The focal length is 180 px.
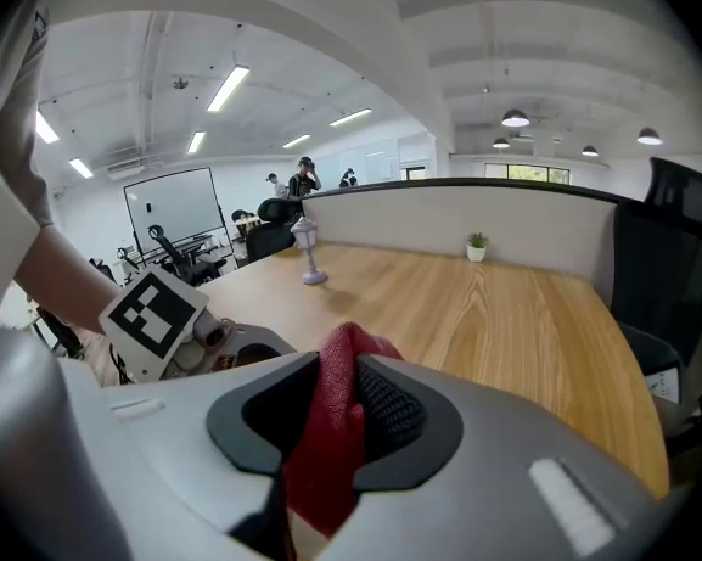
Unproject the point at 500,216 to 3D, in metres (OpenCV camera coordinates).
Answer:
(0.469, -0.192, 0.465)

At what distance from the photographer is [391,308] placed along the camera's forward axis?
0.396 metres

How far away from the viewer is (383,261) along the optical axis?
0.634 meters

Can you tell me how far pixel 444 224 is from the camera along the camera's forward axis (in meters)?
0.584

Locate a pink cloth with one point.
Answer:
(332,438)

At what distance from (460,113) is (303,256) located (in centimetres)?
625.8

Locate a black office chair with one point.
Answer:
[670,268]

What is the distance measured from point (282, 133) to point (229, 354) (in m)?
6.728

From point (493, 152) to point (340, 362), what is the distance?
7.238 meters

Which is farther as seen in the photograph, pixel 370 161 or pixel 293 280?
pixel 370 161

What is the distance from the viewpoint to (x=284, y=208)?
939mm

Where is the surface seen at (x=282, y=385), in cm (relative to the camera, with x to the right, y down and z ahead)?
(-3.1, 4.9, 7.7)

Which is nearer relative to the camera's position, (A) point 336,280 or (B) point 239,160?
(A) point 336,280

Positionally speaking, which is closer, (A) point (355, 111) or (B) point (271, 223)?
(B) point (271, 223)

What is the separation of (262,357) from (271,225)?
94.6 centimetres

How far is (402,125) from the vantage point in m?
3.727

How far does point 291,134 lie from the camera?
183.14 inches

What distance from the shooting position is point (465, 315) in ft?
1.113

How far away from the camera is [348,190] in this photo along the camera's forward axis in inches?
29.81
